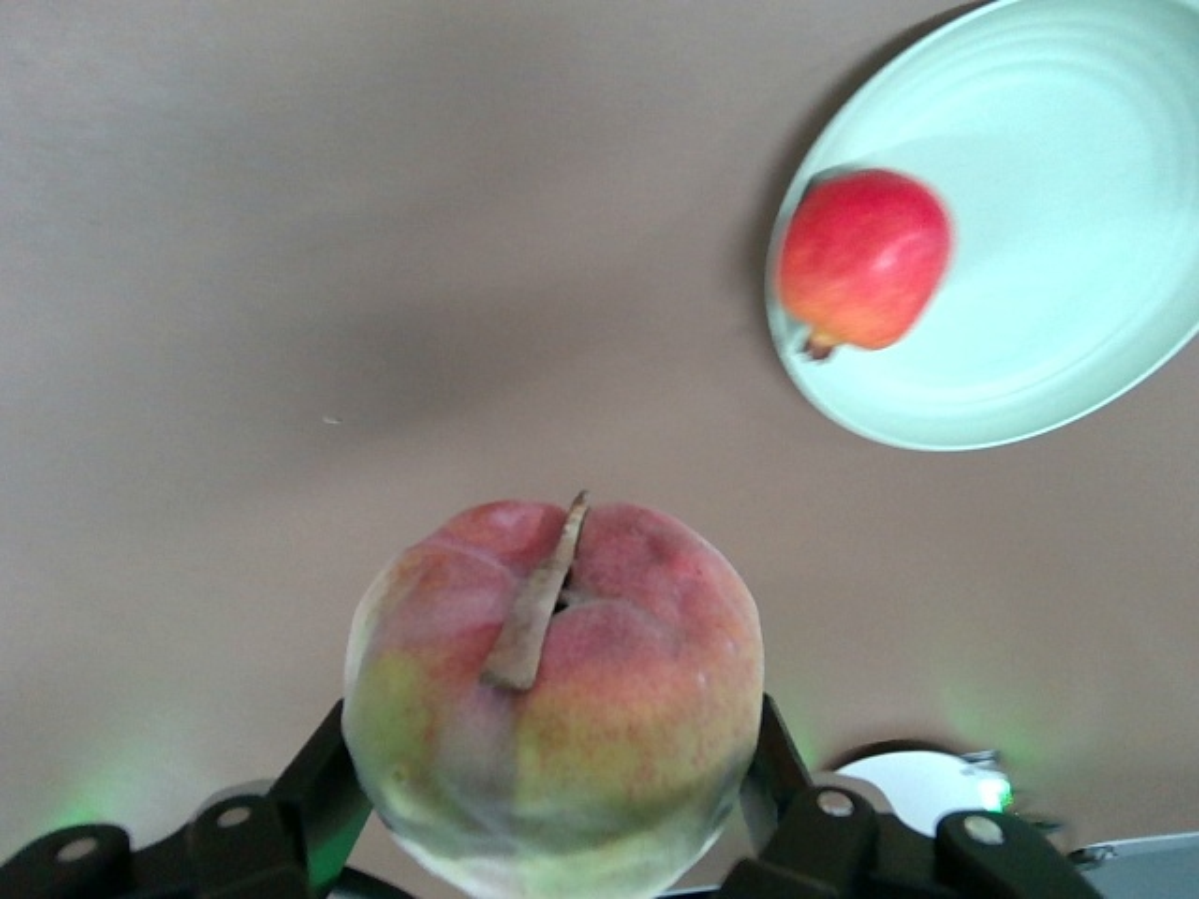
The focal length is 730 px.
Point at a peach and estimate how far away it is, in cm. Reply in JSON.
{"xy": [557, 684], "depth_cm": 11.6}
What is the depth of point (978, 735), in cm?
62.0
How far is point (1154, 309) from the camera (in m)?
0.367
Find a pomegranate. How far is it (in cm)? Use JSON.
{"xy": [862, 259], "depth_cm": 29.9}
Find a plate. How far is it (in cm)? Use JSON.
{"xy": [1068, 225], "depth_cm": 35.3}
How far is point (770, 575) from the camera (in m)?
0.508
